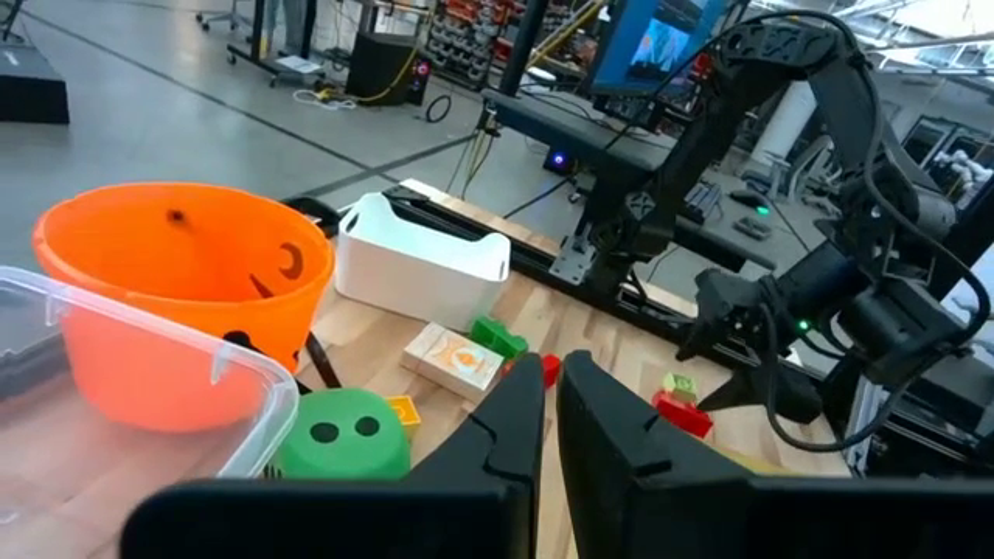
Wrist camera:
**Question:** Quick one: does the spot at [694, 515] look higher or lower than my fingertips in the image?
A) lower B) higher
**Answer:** A)

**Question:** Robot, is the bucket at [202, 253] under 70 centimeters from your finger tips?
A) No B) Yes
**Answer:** B)

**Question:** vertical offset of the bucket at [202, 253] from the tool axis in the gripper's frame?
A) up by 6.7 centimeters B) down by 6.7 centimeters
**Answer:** B)

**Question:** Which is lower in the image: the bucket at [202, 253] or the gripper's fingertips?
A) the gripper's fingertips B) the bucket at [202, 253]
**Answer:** A)

